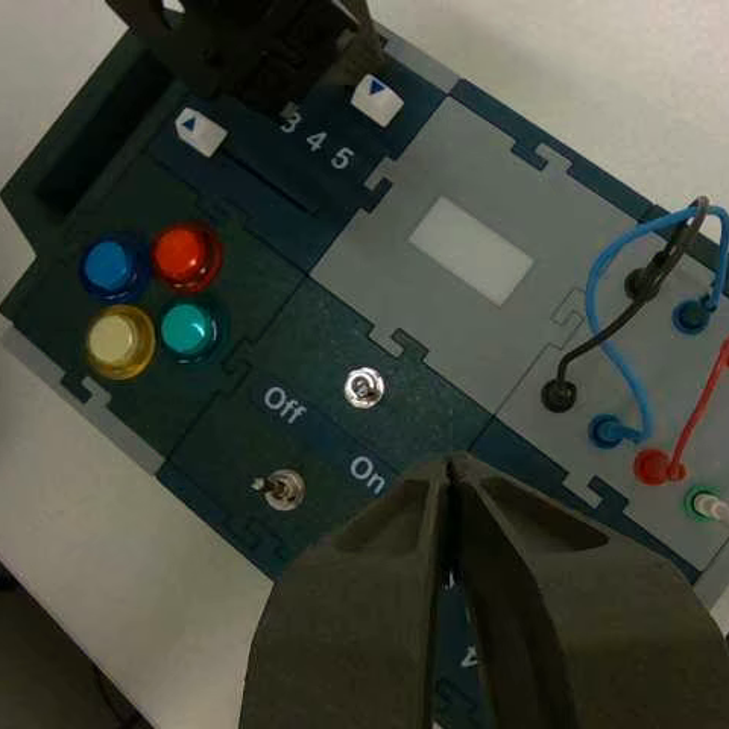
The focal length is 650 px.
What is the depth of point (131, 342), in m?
0.27
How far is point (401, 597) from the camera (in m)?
0.08
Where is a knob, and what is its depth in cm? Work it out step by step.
Location: (377, 99)
Opposite edges: (357, 86), (396, 116)
Span in pixels = √((396 - 357)² + (116 - 86)²) = 49 px
Physical span ≈ 2.1 cm
Depth = focal length · physical span / span in pixels = 650 · 2.1 / 49 = 27.9 cm
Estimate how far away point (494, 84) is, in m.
0.37
